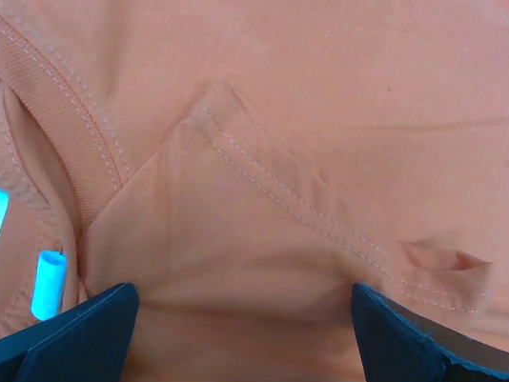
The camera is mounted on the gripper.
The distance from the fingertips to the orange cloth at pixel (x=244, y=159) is two inches.
